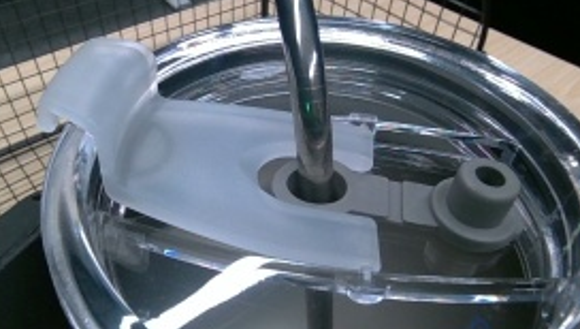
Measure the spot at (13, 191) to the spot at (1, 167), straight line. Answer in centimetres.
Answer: They're about 2.8 centimetres apart.
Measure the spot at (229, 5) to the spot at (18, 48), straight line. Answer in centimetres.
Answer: They're about 138.8 centimetres apart.
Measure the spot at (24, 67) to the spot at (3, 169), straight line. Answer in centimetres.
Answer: They're about 13.8 centimetres apart.
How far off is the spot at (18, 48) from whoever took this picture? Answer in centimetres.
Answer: The spot at (18, 48) sits about 157.5 centimetres away.
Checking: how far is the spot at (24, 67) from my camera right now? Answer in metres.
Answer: Close to 0.416 metres.
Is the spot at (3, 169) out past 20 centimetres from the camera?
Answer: yes
